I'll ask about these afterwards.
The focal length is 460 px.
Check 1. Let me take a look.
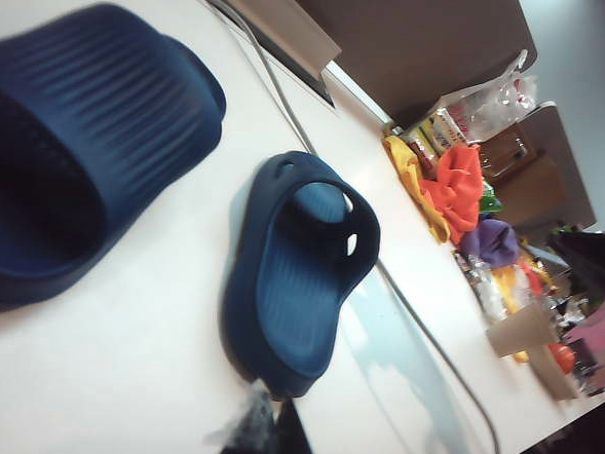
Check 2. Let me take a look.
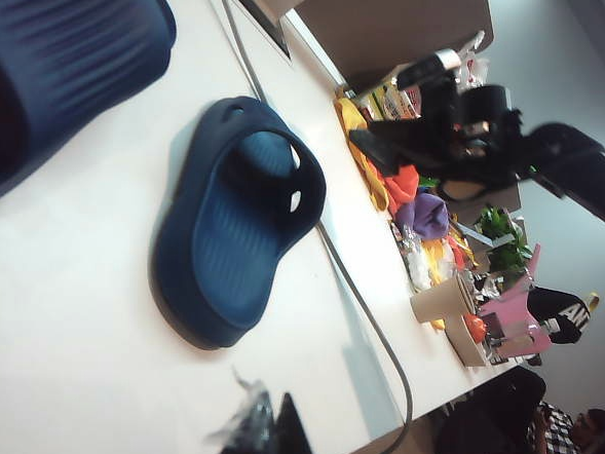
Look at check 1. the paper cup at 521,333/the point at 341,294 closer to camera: the point at 341,294
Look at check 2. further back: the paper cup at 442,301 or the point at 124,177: the paper cup at 442,301
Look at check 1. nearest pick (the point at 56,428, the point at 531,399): the point at 56,428
